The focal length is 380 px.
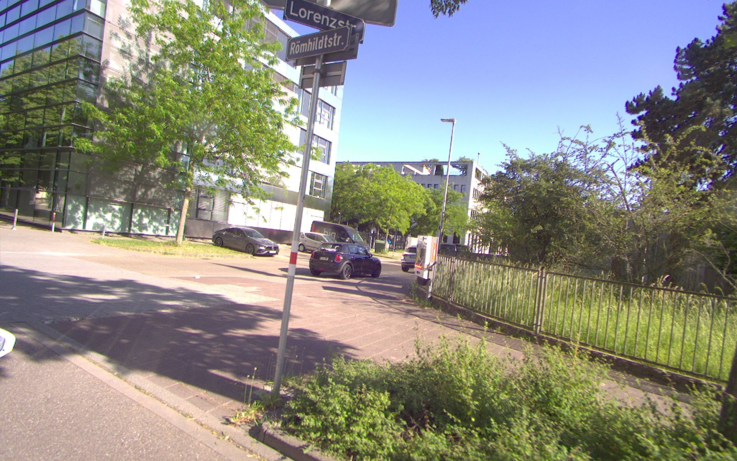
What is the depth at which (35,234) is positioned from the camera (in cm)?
1692

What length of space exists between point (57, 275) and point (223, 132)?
483 inches

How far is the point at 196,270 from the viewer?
1292cm

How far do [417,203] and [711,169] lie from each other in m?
33.1

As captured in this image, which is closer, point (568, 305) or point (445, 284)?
point (568, 305)

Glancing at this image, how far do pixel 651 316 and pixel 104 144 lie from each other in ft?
77.0

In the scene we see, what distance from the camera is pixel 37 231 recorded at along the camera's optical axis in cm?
1798

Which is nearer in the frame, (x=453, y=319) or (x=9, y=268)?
(x=453, y=319)

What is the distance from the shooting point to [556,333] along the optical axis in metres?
6.64

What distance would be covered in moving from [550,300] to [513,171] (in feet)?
25.8

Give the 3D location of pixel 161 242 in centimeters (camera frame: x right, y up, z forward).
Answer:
(-1091, -11, 1982)

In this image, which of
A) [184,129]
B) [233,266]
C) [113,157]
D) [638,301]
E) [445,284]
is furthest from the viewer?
[184,129]

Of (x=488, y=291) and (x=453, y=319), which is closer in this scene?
(x=453, y=319)

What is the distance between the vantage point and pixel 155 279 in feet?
31.4

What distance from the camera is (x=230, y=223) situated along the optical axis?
90.5 ft

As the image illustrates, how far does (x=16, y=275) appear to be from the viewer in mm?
8051

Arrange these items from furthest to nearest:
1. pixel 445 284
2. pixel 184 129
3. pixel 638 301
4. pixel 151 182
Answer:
pixel 151 182, pixel 184 129, pixel 445 284, pixel 638 301

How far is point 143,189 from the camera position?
70.2ft

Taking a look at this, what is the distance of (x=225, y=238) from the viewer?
22.8 meters

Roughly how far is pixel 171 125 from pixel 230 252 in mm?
6991

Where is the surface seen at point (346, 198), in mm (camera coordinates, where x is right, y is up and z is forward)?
(-3158, 5305, 49306)

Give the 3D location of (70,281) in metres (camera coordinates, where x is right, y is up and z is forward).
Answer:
(-6.18, -0.81, 7.81)

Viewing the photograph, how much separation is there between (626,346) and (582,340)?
59 centimetres
